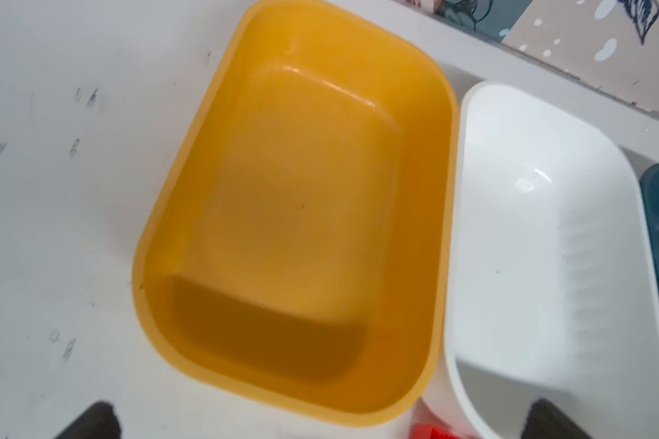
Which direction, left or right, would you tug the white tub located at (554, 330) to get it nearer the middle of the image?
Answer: Left
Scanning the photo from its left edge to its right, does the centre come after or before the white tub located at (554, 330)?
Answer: Before
